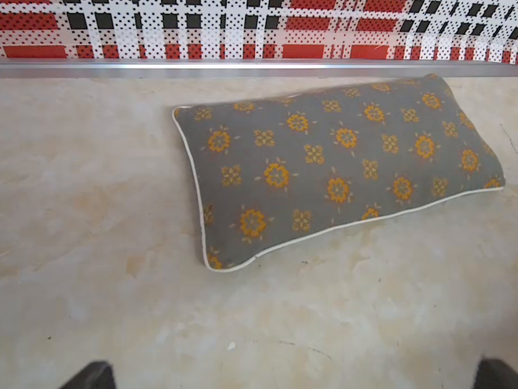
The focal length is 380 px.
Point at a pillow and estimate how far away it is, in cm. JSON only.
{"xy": [311, 162], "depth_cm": 37.0}
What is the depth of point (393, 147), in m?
0.41
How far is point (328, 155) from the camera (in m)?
0.38
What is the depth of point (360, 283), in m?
0.37
